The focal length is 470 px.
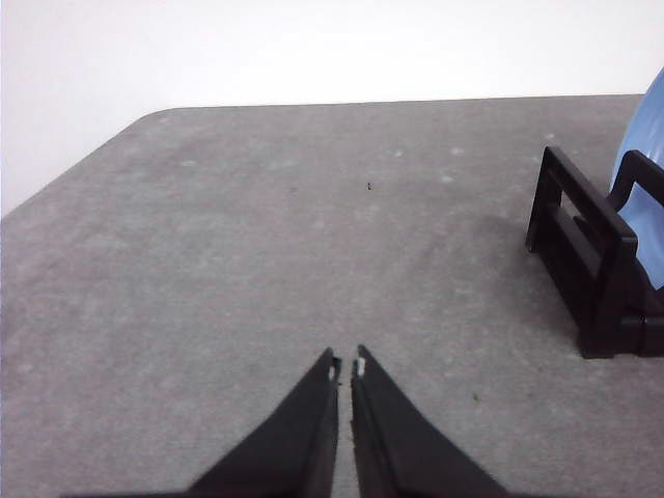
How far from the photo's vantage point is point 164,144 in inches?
24.06

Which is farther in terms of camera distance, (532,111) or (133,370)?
(532,111)

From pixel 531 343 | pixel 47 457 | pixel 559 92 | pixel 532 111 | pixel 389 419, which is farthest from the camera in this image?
pixel 559 92

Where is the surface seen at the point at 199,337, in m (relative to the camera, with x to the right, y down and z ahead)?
(-0.094, 0.058, 0.305)

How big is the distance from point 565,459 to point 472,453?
4.2 cm

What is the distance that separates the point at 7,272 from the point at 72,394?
0.17m

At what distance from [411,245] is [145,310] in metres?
0.20

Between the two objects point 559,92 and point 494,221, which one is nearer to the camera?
point 494,221

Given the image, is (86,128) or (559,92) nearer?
(559,92)

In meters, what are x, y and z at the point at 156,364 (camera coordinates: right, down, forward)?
(-0.115, 0.071, 0.287)

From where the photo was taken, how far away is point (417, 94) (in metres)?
0.70

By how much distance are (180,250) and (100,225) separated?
10.3 centimetres

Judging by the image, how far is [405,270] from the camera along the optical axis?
352 mm

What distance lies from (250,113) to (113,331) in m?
0.47

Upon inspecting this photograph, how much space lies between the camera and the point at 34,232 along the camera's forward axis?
435mm

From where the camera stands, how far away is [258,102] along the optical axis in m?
0.73

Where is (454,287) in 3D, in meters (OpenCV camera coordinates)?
(0.077, 0.028, 0.331)

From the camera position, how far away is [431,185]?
469mm

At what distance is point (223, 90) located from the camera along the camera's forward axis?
2.372 ft

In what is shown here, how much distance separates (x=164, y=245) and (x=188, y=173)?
0.15 m

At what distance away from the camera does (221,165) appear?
21.38 inches

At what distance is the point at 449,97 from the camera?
2.285 feet

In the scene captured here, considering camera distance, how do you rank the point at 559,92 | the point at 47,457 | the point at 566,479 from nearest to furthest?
the point at 566,479, the point at 47,457, the point at 559,92
